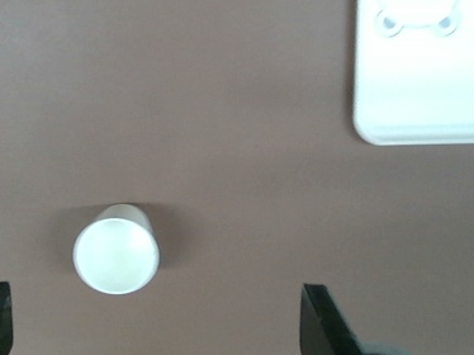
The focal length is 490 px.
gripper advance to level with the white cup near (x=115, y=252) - 29.9 cm
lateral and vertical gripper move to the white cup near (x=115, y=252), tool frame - Left 5.8 cm, down 8.7 cm
